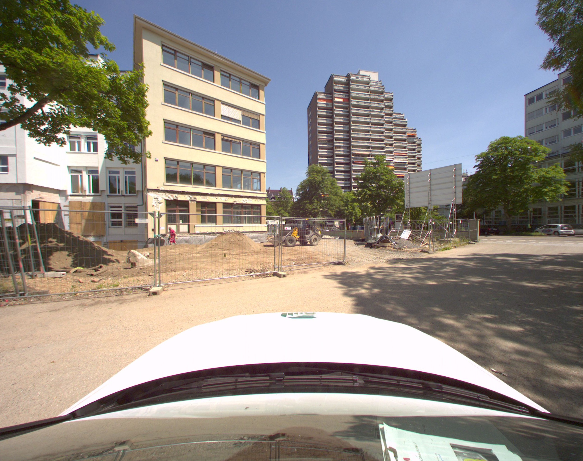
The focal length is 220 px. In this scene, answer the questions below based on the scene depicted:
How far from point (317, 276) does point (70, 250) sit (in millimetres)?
10629

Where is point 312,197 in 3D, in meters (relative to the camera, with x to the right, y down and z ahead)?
(3.17, -5.77, 39.91)

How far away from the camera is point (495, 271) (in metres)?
7.34

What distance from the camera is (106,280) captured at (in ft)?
22.2

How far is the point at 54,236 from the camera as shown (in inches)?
374

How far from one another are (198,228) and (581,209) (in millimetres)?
52371

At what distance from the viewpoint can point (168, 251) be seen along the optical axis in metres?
15.8

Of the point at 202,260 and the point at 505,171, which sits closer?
the point at 202,260

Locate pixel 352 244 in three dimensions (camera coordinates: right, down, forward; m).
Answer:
(5.38, 1.38, 20.59)

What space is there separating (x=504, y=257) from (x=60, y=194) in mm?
39401

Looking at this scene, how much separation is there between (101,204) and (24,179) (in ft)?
19.4

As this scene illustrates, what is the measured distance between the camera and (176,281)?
6416 mm

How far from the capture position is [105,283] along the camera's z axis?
6251 mm

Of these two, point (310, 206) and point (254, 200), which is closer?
point (254, 200)

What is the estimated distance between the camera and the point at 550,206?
34.6 m

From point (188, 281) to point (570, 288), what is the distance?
9344 millimetres

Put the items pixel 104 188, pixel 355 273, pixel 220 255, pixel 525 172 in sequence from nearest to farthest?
pixel 355 273 → pixel 220 255 → pixel 104 188 → pixel 525 172

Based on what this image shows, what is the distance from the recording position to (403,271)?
7749 mm

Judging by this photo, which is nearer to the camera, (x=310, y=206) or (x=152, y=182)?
(x=152, y=182)

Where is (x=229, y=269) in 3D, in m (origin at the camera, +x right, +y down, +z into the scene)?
(-2.51, 1.51, 8.28)

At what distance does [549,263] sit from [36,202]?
41.9 meters

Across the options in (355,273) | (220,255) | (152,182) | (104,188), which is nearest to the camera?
(355,273)

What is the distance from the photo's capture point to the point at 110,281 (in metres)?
6.69
